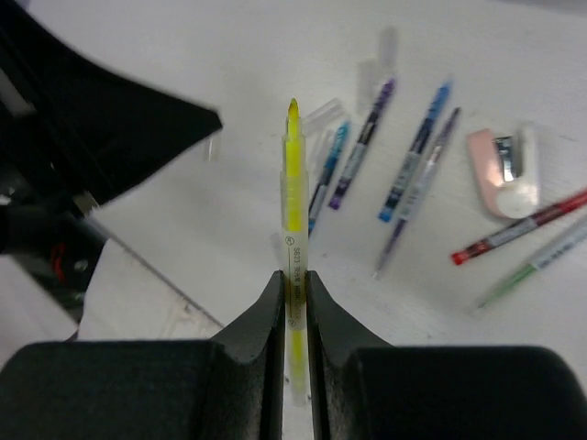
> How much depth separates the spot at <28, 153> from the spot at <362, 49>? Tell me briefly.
About 0.166 meters further away.
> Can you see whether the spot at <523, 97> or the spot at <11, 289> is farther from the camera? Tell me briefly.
That would be the spot at <11, 289>.
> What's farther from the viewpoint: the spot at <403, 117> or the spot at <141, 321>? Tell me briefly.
The spot at <141, 321> is the farther one.
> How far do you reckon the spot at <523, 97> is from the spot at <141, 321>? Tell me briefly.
My estimate is 0.410 meters.
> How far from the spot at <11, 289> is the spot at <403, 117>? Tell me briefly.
It's about 0.564 meters.
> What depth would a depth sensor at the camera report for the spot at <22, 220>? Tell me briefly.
I'd estimate 0.411 meters.
